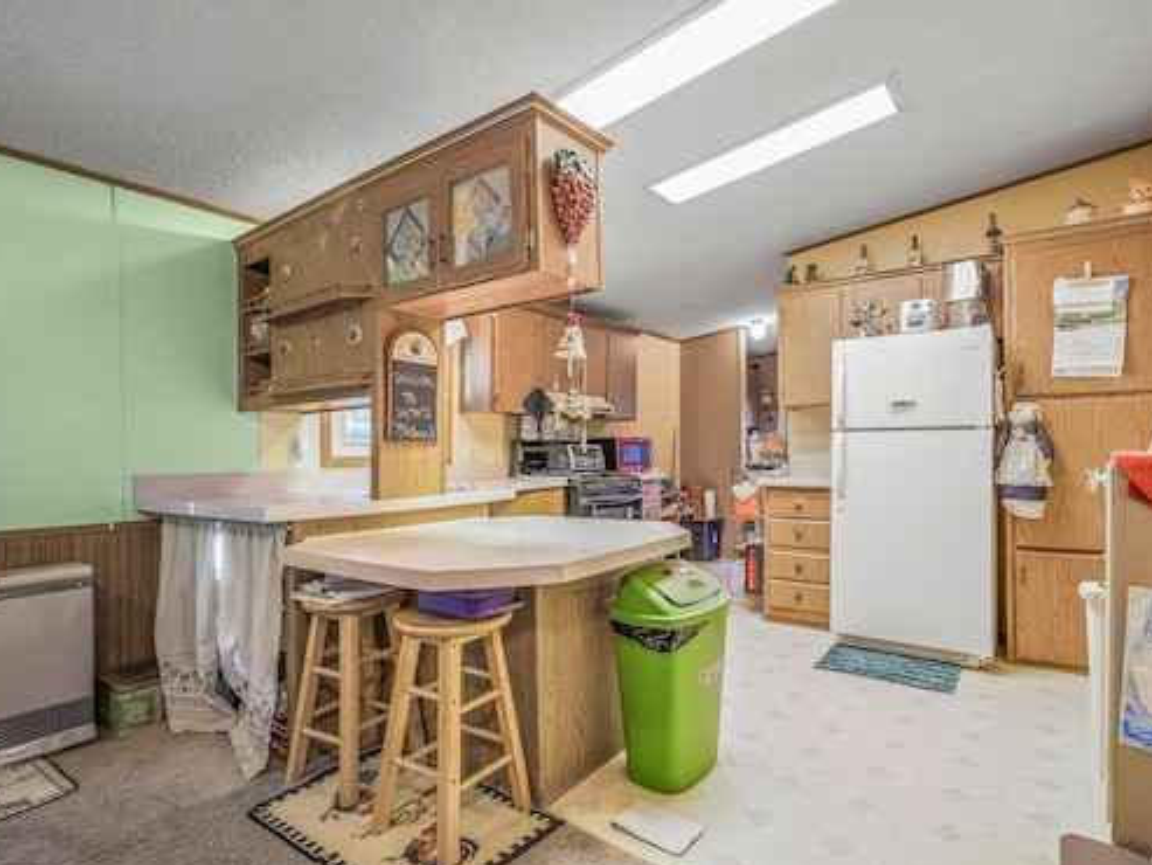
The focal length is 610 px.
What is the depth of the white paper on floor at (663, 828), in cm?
184.8
